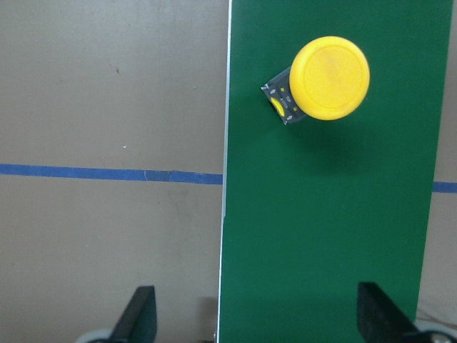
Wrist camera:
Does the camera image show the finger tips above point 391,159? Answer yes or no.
No.
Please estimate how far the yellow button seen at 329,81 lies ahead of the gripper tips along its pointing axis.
Approximately 1.1 centimetres.
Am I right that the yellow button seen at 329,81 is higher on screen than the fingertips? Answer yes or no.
Yes.
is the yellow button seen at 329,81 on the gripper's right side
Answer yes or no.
yes
